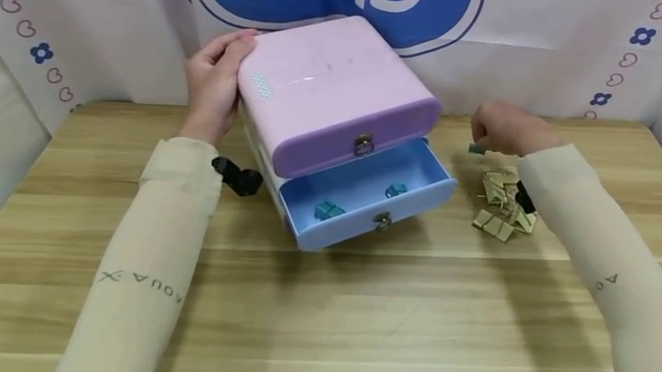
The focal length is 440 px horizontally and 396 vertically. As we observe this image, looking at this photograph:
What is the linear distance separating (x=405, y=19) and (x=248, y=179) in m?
0.323

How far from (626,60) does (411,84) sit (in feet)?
1.395

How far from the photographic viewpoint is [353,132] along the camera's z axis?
0.466 meters

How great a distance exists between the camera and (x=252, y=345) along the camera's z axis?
54.0 cm

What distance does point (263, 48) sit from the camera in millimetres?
520

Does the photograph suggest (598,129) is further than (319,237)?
Yes

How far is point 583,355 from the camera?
1.686ft

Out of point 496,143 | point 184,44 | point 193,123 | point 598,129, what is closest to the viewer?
point 193,123

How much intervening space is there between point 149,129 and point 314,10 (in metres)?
0.351

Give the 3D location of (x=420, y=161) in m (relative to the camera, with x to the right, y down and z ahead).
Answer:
(0.120, -0.036, 0.590)

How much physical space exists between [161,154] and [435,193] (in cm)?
30.1

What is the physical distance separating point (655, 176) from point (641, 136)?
98 mm

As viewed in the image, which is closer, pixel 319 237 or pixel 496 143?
pixel 319 237

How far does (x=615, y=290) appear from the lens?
37.8cm

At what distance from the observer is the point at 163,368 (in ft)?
1.735

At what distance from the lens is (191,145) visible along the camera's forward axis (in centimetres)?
46.7

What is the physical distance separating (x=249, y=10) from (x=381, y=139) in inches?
11.44

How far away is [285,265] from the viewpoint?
59.6cm

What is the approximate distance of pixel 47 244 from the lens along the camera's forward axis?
0.614 m

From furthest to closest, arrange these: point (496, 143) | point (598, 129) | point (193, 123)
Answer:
point (598, 129) → point (496, 143) → point (193, 123)

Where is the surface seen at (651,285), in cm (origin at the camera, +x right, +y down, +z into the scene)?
(26.9, 9.4, 36.8)

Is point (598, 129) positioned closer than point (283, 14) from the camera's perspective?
No

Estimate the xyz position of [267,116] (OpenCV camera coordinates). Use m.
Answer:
(-0.066, -0.080, 0.461)
